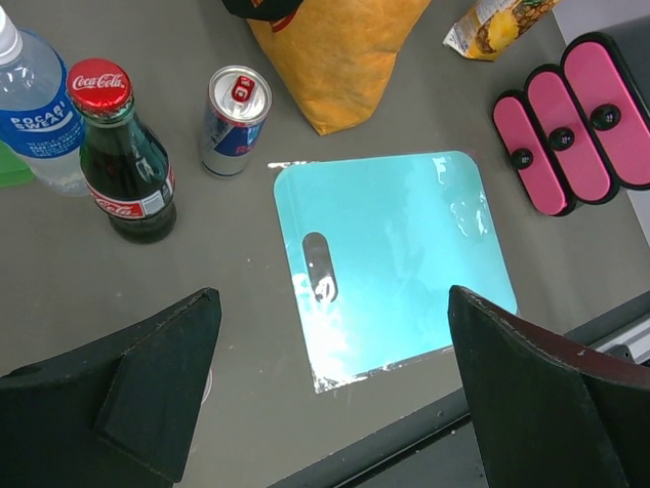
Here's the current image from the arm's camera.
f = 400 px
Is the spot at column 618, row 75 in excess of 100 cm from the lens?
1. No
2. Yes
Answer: 1
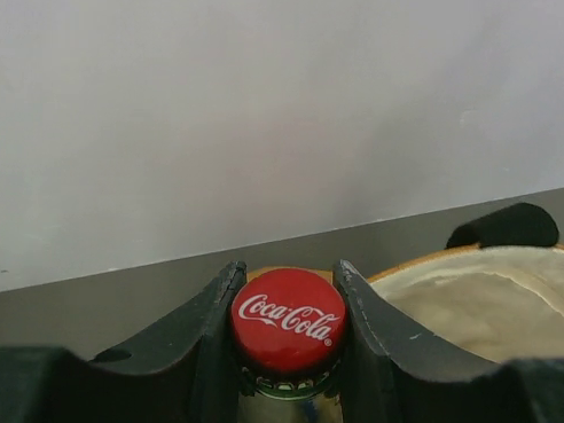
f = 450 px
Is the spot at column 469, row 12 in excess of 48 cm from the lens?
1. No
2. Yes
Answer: 1
